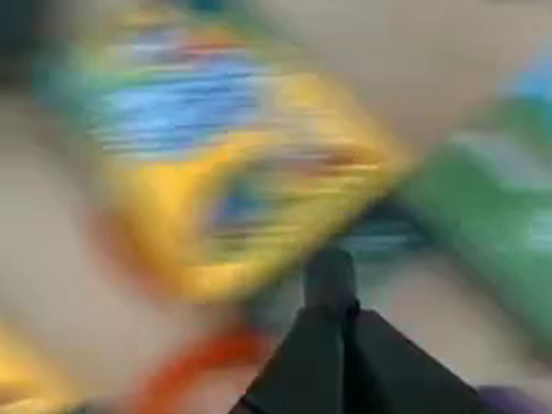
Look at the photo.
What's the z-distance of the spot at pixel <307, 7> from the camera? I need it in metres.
0.263
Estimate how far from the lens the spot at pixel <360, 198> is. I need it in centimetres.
21.7
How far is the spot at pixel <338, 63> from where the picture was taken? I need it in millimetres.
256
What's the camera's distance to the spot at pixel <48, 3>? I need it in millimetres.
269
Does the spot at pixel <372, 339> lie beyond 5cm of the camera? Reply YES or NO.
YES
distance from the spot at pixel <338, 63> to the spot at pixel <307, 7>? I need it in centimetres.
2.5
